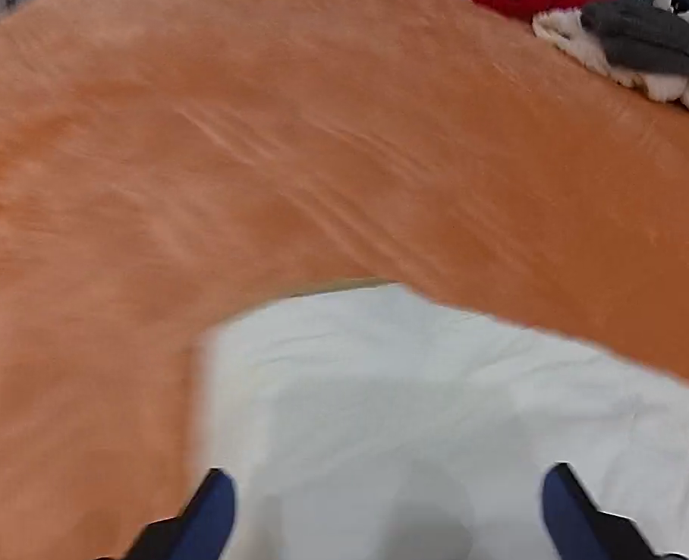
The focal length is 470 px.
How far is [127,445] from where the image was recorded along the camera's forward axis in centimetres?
20.0

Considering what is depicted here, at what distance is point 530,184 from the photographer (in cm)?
42.3

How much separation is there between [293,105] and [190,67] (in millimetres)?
152

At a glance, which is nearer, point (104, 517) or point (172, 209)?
point (104, 517)

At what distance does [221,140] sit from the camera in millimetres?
387

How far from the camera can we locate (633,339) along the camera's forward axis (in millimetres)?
306

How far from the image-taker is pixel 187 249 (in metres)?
0.30

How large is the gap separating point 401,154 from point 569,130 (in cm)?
29.1

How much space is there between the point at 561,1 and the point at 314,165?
106.8 centimetres

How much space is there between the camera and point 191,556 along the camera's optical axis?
80 mm

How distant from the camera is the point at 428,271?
1.036ft

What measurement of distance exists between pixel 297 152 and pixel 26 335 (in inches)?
9.99

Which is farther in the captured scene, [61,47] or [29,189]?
[61,47]

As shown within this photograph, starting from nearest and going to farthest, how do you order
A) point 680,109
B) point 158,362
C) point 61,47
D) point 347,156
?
point 158,362 → point 347,156 → point 61,47 → point 680,109

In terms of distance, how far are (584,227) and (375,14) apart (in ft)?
1.87

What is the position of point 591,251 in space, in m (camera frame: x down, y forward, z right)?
(-0.031, 0.371, 0.214)

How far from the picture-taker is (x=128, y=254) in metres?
0.29

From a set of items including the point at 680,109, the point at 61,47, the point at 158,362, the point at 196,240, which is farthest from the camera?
the point at 680,109

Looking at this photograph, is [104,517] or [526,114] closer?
[104,517]

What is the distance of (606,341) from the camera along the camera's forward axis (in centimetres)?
29.9

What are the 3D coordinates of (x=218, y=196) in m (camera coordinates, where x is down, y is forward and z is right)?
(-0.063, 0.336, -0.093)

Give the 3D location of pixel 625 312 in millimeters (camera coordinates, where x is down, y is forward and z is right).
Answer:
(19, 326, 223)

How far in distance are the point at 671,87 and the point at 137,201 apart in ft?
3.54
